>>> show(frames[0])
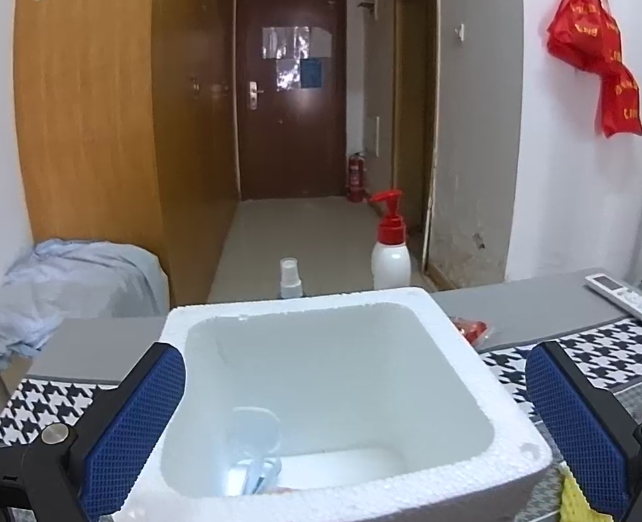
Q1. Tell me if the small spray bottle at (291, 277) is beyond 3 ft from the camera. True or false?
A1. False.

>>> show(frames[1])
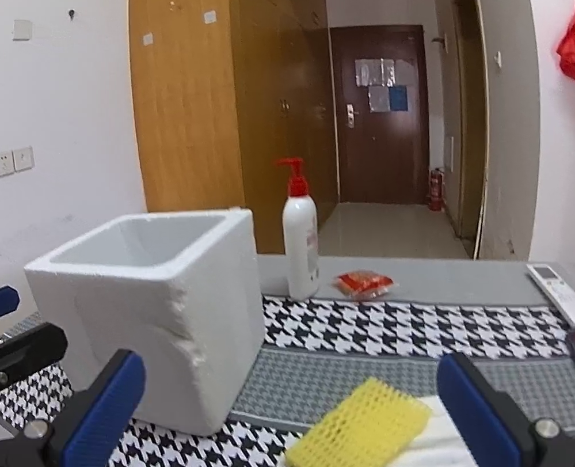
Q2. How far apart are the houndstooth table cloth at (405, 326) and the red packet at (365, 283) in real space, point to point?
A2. Approx. 0.3 ft.

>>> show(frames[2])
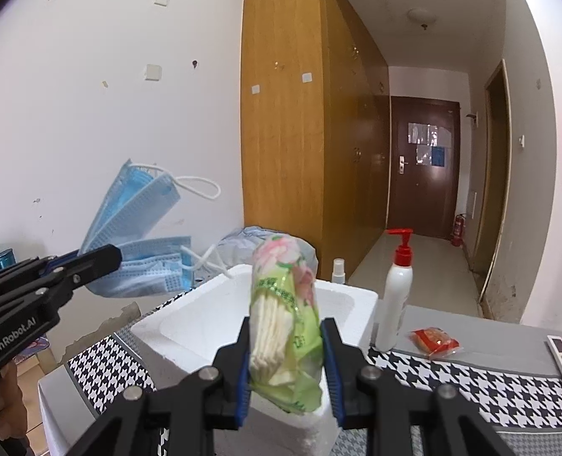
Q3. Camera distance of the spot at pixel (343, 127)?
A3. Approx. 5.4 ft.

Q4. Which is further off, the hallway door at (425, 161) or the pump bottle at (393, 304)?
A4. The hallway door.

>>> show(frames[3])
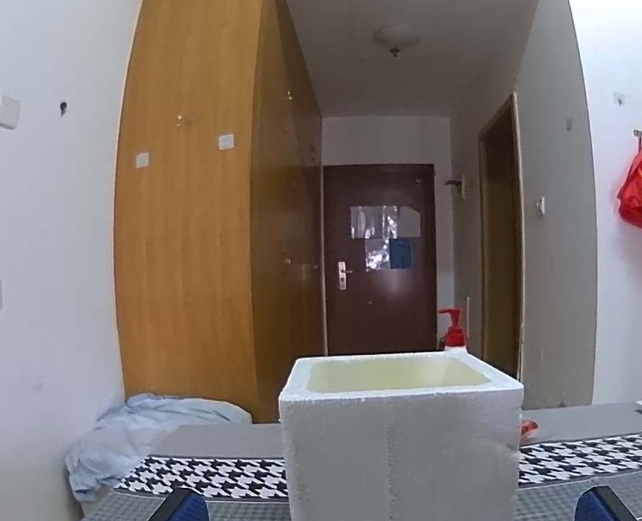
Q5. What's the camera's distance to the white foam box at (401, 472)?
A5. Approx. 0.9 ft.

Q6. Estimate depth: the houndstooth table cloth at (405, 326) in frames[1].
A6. Approx. 1.4 ft.

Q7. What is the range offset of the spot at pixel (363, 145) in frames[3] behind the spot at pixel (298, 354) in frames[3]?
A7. Approx. 5.2 ft.

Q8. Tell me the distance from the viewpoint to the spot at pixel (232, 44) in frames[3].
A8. Approx. 5.5 ft.

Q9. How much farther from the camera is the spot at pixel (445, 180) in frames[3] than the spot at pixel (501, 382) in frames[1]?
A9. 12.4 ft.

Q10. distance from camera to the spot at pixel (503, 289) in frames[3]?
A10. Approx. 9.3 ft.

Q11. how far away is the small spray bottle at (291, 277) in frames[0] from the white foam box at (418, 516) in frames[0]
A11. Approx. 1.0 ft.

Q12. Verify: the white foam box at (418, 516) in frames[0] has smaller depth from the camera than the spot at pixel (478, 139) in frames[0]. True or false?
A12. True.

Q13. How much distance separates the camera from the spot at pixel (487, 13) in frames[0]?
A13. Approx. 4.4 ft.

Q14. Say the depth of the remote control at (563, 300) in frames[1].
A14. Approx. 1.2 ft.

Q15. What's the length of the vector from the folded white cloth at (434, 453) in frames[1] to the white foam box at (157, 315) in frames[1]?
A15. Approx. 0.8 ft.

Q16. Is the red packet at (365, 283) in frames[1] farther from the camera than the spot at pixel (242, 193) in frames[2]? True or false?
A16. False.

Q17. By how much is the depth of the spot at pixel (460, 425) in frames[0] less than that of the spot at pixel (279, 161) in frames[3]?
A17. 6.5 ft.

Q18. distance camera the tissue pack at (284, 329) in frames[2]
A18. Approx. 0.3 ft.

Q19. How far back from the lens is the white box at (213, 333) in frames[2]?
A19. Approx. 0.9 ft.

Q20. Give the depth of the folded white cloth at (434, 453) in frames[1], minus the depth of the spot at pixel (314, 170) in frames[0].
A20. -12.0 ft.

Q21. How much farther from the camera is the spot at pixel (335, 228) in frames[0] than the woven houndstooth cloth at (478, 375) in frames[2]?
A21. 9.5 ft.

